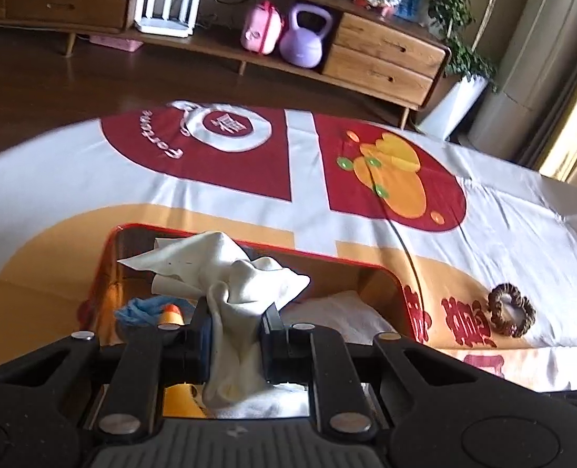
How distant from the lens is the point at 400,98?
1641mm

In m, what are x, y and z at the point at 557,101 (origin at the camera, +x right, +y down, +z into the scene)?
(1.314, -0.597, 1.487)

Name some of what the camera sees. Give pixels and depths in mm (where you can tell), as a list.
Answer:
- red tin box [389, 279]: 249 mm
- white cloth [234, 273]
- long wooden TV cabinet [186, 0]: 1425 mm

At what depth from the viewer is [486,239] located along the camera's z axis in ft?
1.458

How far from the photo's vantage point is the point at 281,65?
1.517 metres

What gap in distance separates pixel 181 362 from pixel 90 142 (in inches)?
12.84

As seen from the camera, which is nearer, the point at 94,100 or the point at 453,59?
the point at 94,100

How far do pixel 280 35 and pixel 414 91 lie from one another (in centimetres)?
63.5

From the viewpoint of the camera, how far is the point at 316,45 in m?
1.474

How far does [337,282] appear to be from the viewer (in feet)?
0.845

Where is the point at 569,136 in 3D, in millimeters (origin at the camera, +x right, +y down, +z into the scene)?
(1331, -423, 1453)

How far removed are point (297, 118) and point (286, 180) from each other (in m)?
0.141

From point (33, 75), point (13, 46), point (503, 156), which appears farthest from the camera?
point (503, 156)

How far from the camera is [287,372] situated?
98 millimetres

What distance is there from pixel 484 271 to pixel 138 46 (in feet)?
5.724

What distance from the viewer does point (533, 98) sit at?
1.544m

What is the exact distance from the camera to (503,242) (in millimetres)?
453

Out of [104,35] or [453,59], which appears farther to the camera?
[453,59]
